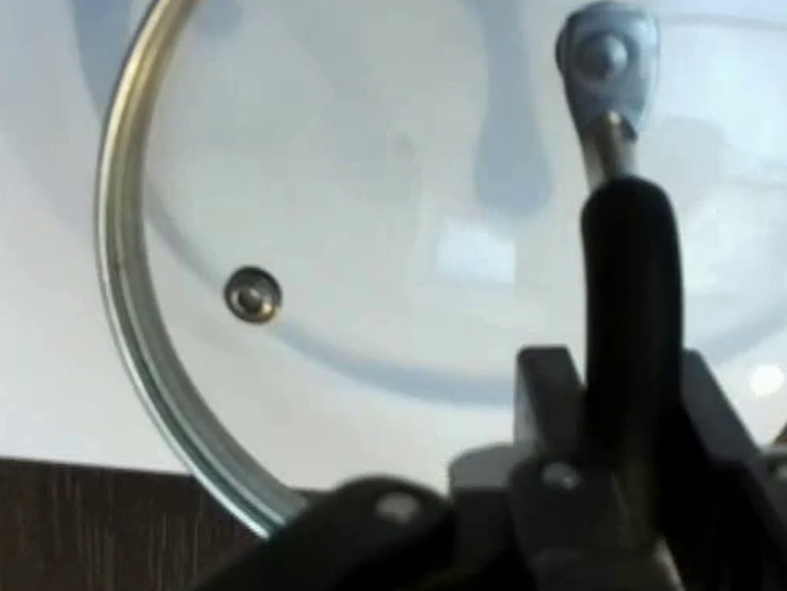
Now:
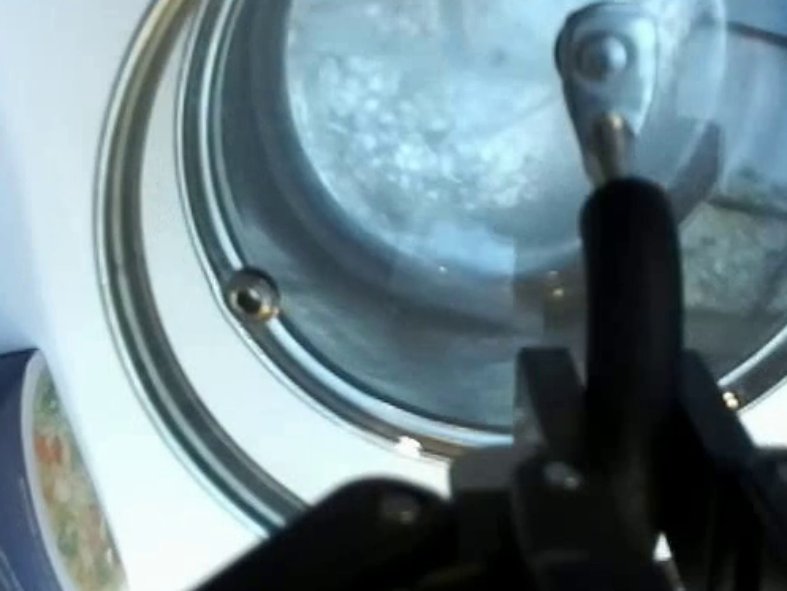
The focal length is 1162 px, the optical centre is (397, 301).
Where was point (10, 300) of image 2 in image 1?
out of view
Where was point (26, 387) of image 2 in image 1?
out of view
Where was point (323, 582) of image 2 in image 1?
on the gripper
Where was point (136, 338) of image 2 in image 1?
moved
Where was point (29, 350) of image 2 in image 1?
out of view
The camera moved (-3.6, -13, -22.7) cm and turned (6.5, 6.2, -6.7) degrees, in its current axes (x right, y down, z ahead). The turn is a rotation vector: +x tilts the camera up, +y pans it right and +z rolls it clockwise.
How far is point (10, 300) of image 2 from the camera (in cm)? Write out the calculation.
Same point in image 1: out of view, so can't triangulate
Depth ≈ 38.8 cm
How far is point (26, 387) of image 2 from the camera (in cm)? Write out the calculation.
Same point in image 1: out of view, so can't triangulate
Depth ≈ 38.0 cm
